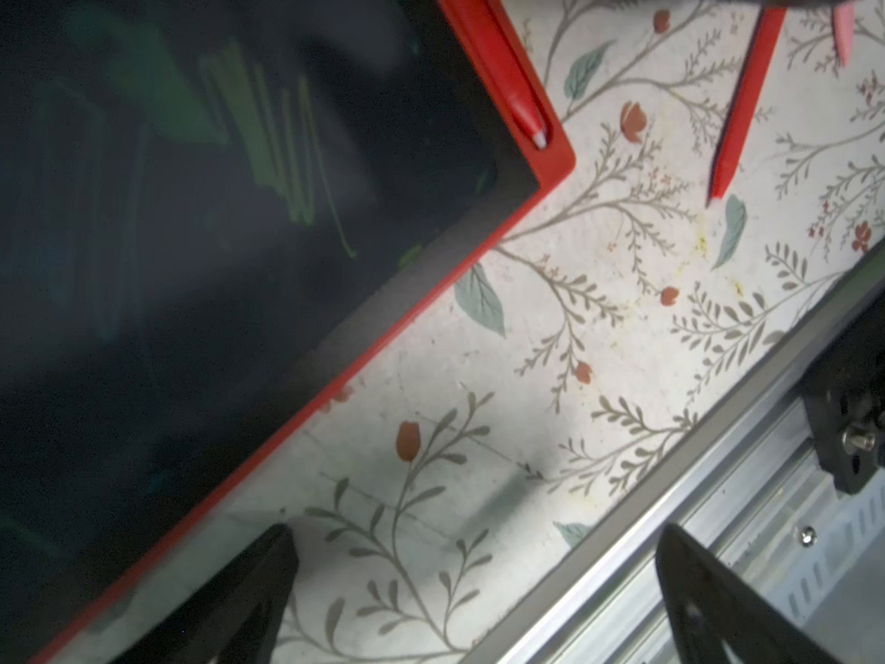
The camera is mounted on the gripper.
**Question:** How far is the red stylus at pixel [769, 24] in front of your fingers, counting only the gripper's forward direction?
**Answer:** 10.6 cm

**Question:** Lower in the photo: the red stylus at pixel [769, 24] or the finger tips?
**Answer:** the finger tips

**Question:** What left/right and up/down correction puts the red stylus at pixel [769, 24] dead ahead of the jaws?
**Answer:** 10.8 cm to the right; 12.0 cm up

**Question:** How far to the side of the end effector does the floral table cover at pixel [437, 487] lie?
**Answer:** 1.0 cm to the left

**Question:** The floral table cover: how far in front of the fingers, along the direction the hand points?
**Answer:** 1.7 cm

